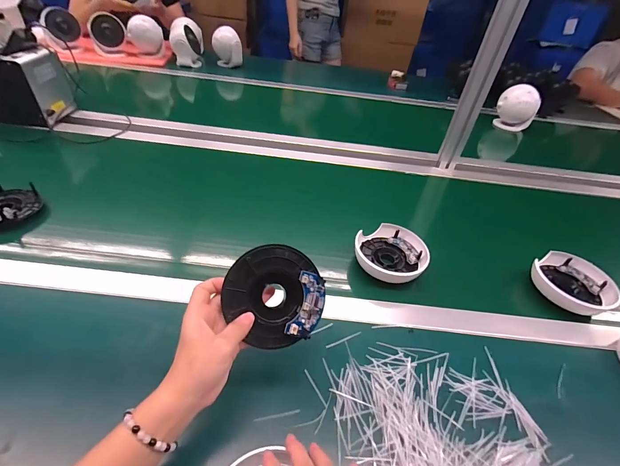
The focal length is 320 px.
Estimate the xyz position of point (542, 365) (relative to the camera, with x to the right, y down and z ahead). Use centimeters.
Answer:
(31.0, 17.6, 42.7)

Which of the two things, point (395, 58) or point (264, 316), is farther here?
point (395, 58)

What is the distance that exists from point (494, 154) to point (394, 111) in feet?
4.622

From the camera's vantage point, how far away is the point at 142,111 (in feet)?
4.894

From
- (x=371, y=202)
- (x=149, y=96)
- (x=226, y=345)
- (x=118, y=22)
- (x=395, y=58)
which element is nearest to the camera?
(x=226, y=345)

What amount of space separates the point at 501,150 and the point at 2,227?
4.551 ft

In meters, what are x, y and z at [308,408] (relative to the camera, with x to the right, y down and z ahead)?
(-0.001, 0.195, 0.357)

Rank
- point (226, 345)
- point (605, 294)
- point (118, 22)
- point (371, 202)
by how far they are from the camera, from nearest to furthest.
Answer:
point (226, 345) → point (605, 294) → point (371, 202) → point (118, 22)

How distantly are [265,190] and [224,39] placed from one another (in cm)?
66.6

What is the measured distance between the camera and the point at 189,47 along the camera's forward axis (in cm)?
123.2

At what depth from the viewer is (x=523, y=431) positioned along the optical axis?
1.183 feet

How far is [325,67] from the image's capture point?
2.135m

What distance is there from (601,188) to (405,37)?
70.61 inches

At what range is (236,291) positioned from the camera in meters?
0.317

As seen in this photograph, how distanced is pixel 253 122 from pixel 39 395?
7.641 feet

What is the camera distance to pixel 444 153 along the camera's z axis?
80.6cm

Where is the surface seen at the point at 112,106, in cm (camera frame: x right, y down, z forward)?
(-87.2, -55.5, 141.5)

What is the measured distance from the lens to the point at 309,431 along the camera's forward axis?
339 millimetres

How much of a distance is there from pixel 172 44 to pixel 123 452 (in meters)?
1.362

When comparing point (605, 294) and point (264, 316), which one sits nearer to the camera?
point (264, 316)

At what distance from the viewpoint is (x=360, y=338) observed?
42.5cm

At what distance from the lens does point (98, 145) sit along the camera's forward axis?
2.919 feet

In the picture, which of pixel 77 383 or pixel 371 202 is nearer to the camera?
pixel 77 383
